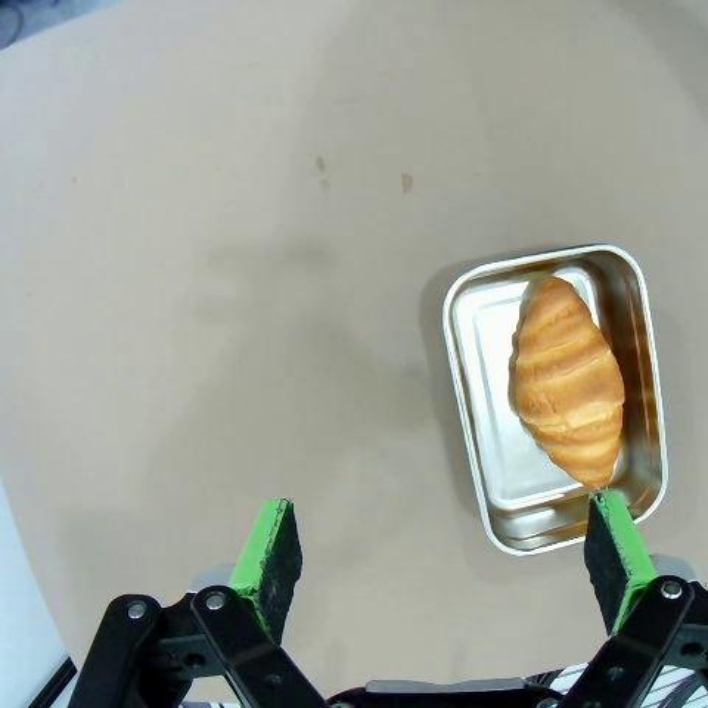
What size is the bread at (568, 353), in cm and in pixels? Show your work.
Real span ≈ 12.4 cm
Edge pixels: (568, 283), (568, 472)
Span in pixels = 472 − 283 = 189 px
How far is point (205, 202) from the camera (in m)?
0.333
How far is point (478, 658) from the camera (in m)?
0.395
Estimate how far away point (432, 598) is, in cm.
38.3
